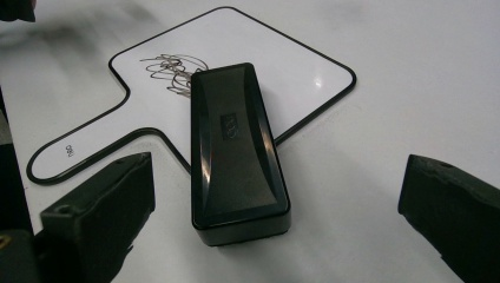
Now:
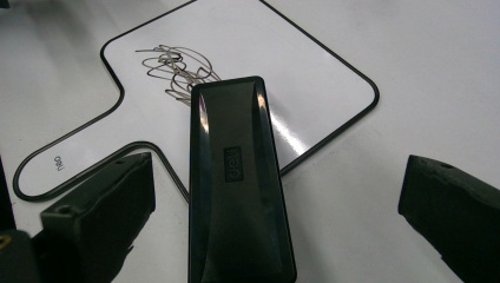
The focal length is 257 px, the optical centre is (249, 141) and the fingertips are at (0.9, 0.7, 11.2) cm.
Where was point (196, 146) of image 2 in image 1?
[195, 117]
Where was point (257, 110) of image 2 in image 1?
[249, 86]
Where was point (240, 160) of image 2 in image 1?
[235, 123]
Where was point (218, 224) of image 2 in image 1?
[218, 169]
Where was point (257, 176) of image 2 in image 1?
[251, 133]
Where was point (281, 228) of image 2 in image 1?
[274, 171]
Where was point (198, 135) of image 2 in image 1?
[197, 108]
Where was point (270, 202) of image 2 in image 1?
[264, 151]
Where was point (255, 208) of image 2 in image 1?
[250, 156]
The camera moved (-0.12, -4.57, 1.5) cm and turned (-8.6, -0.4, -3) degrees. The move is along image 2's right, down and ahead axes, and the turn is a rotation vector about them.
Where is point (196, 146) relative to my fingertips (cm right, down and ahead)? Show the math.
Match in image 1: (195, 117)
Lens distortion: small
With the camera's turn undone = (195, 117) rotated by (8.6, 0.4, 3) degrees = (198, 74)
Disparity in y = 74 - 146 = -72 px
Pixels from centre = 74 - 141 = -67 px
Depth = (focal length * move down - pixels from centre * move ahead) / disparity = (257 * (-4.57) - (-67) * 1.5) / (-72) = (-1174.49 - (-100.5)) / (-72) = -1073.99 / (-72) = 14.9 cm
Right of the camera = (x - centre x) * depth / focal length = (196 - 249) * 14.9 / 257 = -3.1 cm
Down from the camera = (y - centre y) * depth / focal length = (146 - 141) * 14.9 / 257 = 0.3 cm
From the fingertips = (right, down, depth) - fingertips = (-3.1, 0.3, 14.9) - (0.9, 0.7, 11.2) = (-4.0, -0.4, 3.7) cm
Between the fingers? no
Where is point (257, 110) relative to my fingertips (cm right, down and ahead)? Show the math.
Match in image 1: (249, 86)
Lens distortion: small
With the camera's turn undone = (249, 86) rotated by (8.6, 0.4, 3) degrees = (255, 44)
Disparity in y = 44 - 110 = -66 px
Pixels from centre = 44 - 141 = -97 px
Depth = (focal length * move down - pixels from centre * move ahead) / disparity = (257 * (-4.57) - (-97) * 1.5) / (-66) = (-1174.49 - (-145.5)) / (-66) = -1028.99 / (-66) = 15.6 cm
Right of the camera = (x - centre x) * depth / focal length = (257 - 249) * 15.6 / 257 = 0.5 cm
Down from the camera = (y - centre y) * depth / focal length = (110 - 141) * 15.6 / 257 = -1.9 cm
From the fingertips = (right, down, depth) - fingertips = (0.5, -1.9, 15.6) - (0.9, 0.7, 11.2) = (-0.4, -2.6, 4.4) cm
Between the fingers? no
